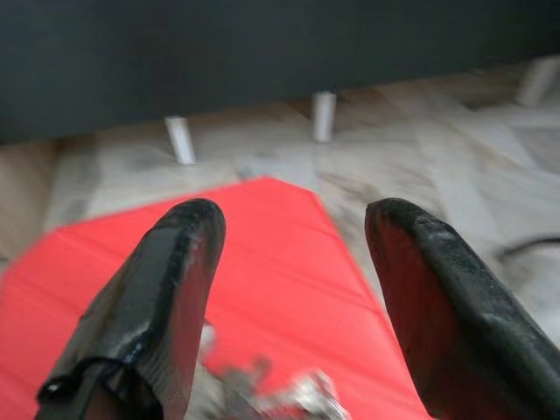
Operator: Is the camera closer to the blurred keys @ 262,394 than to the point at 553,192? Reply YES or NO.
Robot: YES
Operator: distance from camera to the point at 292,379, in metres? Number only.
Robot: 0.211
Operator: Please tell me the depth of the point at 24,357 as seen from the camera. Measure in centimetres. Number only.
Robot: 22.4
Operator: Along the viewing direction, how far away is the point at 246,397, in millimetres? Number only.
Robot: 204
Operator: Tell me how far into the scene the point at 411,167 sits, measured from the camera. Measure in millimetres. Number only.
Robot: 1000
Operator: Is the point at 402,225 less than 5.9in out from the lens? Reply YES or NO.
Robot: YES
